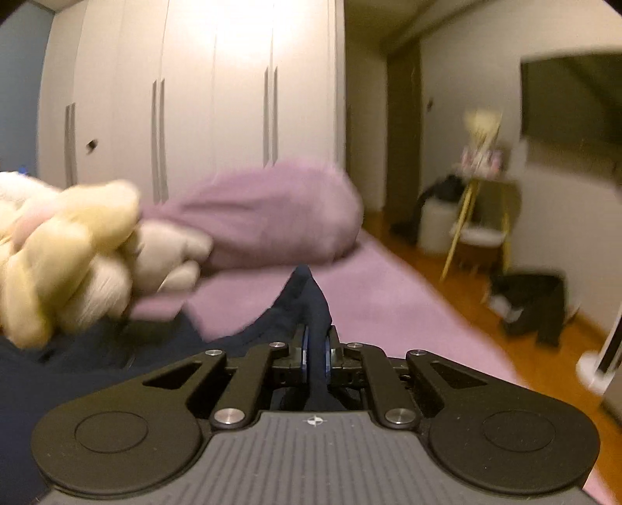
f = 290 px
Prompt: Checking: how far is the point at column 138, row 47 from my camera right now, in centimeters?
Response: approximately 134 centimeters

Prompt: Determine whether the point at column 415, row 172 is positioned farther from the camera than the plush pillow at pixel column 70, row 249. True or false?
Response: true

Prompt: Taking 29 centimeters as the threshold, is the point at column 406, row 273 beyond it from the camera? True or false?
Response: true

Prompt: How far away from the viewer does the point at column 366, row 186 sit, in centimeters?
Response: approximately 359 centimeters

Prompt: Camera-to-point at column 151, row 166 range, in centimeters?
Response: approximately 169 centimeters

